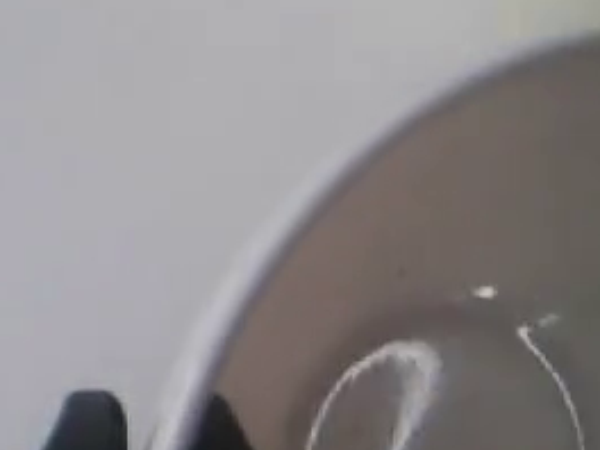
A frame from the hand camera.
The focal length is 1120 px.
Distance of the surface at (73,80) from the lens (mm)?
318
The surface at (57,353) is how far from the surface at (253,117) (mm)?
86
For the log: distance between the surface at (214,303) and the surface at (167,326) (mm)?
15
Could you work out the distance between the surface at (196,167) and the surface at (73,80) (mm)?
45
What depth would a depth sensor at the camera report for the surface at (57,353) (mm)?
295
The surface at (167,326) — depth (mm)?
299
